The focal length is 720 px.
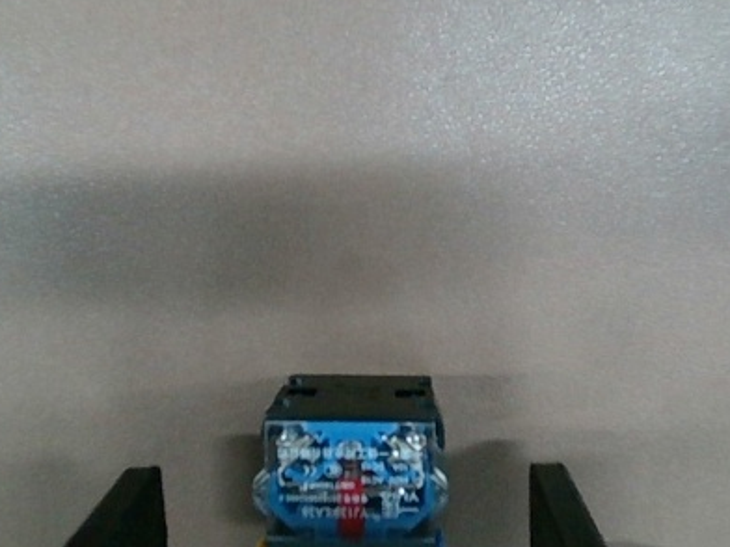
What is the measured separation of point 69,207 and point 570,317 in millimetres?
111

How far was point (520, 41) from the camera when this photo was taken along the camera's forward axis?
0.145 metres

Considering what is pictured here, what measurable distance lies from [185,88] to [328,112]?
3.1cm

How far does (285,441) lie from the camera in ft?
0.427

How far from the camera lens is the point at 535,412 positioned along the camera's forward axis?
0.159 m

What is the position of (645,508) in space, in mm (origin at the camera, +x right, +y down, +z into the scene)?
(62, 52, 161)

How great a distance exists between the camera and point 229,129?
0.500ft

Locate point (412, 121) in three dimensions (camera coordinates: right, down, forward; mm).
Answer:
(10, -32, 150)

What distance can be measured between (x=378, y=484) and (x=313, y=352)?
0.127 feet

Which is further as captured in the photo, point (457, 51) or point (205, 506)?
point (205, 506)

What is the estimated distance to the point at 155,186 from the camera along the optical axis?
6.12 inches

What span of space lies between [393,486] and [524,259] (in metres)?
0.055

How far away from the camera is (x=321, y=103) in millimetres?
150

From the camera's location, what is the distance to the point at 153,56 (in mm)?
151

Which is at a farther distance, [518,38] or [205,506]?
[205,506]

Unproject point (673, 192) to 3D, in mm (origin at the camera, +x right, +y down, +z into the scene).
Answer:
(65, -17, 149)

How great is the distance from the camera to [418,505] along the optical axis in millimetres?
130

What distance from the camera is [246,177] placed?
154 mm

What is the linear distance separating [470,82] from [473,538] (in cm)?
10.1

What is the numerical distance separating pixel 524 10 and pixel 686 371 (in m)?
0.085
